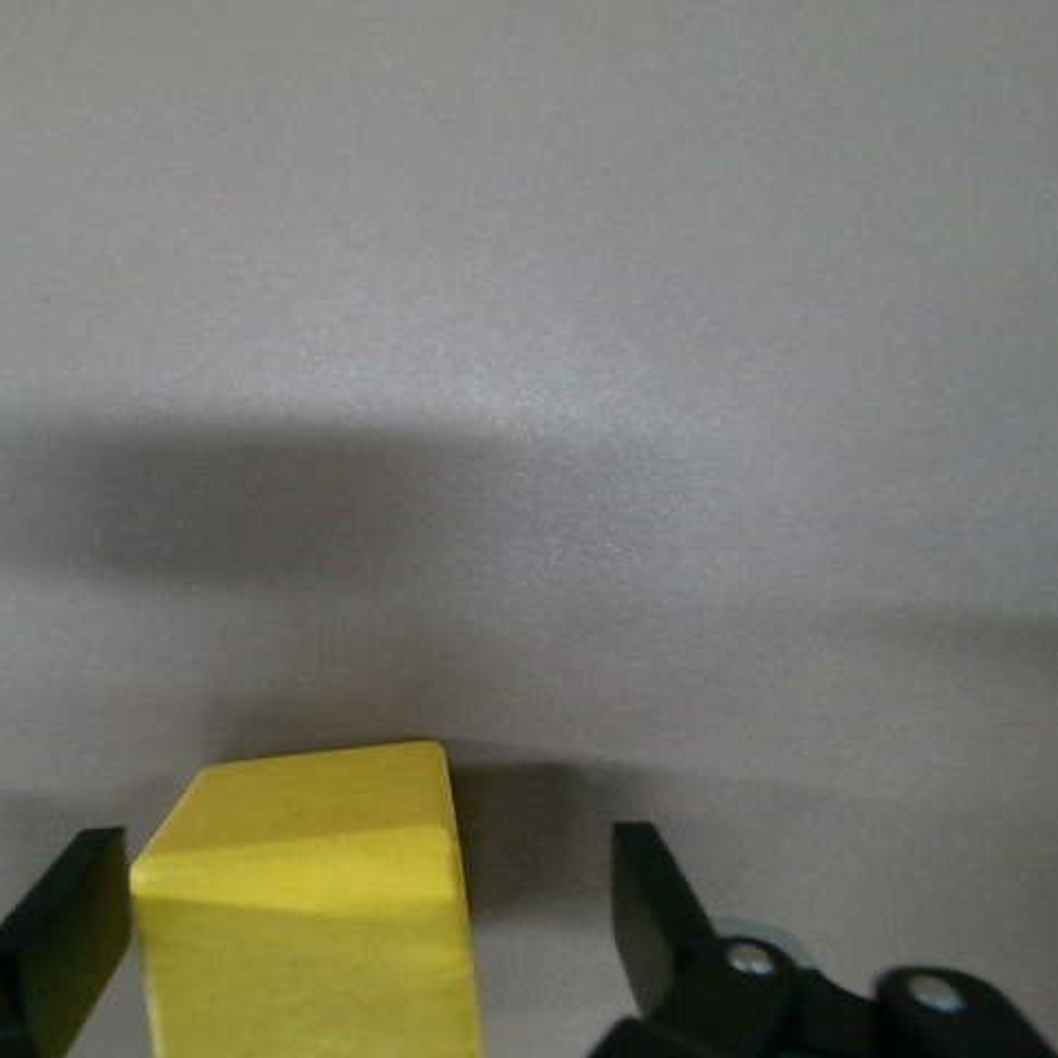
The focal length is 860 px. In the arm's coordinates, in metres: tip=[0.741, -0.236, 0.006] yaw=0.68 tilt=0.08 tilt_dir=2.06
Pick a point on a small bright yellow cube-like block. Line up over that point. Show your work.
Small bright yellow cube-like block: at (300, 887)
Where the gripper would land: (370, 842)
Offset right in the image ≈ -0.009 m
Offset up in the image ≈ 0.006 m (measured parallel to the ground, though from here the point appears below the landing spot)
Image right, in the arm's axes = (cos(yaw), sin(yaw)) = (cos(0.68), sin(0.68)) = (0.778, 0.629)
Image up, in the arm's axes = (-sin(yaw), cos(yaw)) = (-0.629, 0.778)
Move = offset right * image right + offset up * image up = -0.009 * (0.778, 0.629) + 0.006 * (-0.629, 0.778) = (-0.011, -0.001) m
New position = tip + move = (0.741, -0.236) + (-0.011, -0.001) = (0.730, -0.237) m
Length of the move = sqrt((-0.011)^2 + (-0.001)^2) = 0.011 m
Already lined up (within 0.02 m)? 0.011 < 0.02, so yes
